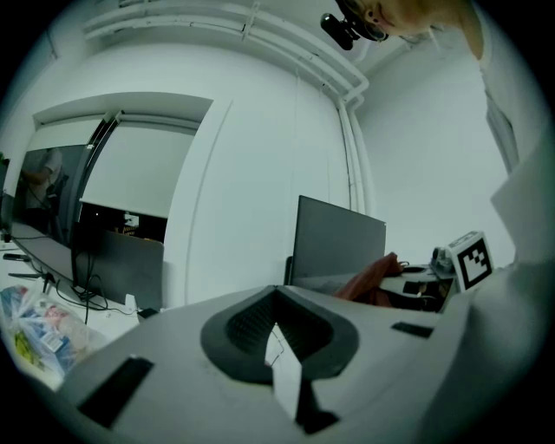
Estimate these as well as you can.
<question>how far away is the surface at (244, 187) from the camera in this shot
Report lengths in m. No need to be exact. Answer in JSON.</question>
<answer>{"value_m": 0.59}</answer>
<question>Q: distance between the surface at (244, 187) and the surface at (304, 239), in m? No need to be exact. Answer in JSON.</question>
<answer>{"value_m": 0.37}</answer>
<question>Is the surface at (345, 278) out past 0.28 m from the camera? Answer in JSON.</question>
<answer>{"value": true}</answer>
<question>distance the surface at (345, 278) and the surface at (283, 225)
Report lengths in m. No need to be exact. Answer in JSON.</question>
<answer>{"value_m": 0.38}</answer>
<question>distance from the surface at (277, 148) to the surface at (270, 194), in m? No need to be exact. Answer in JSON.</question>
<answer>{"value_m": 0.30}</answer>
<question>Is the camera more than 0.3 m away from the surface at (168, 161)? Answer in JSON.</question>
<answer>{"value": true}</answer>
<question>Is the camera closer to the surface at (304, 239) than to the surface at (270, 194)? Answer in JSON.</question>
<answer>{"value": true}</answer>
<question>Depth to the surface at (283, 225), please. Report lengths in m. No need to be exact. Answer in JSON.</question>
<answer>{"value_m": 0.66}</answer>
